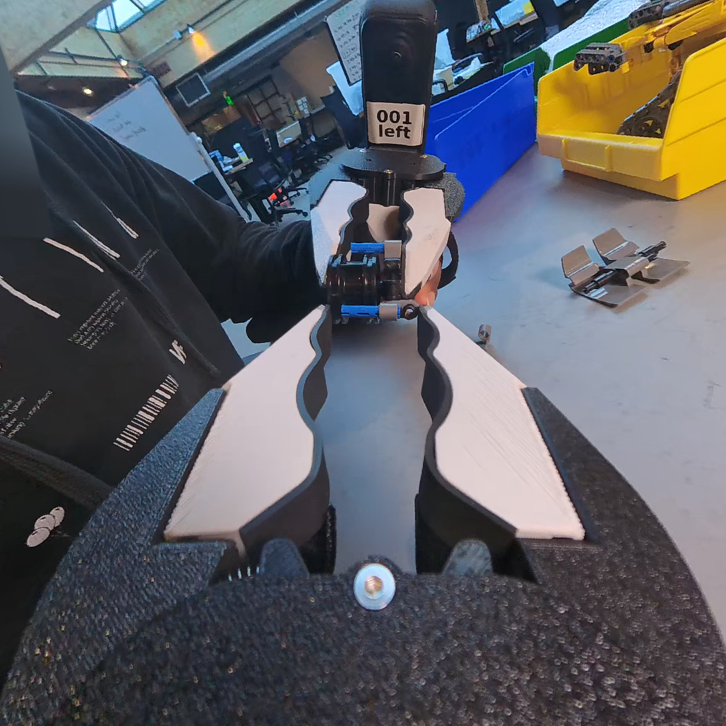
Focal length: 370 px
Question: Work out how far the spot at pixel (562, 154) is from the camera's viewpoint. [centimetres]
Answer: 37.5 centimetres.

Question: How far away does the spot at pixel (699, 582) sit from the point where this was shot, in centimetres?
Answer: 12.4 centimetres.

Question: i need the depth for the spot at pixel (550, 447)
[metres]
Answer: 0.077 metres.

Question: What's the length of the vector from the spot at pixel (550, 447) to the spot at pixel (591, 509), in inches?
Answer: 0.6 inches.

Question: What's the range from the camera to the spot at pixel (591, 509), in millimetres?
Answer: 65 millimetres.

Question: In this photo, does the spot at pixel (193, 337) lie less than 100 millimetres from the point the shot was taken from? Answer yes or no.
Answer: No.

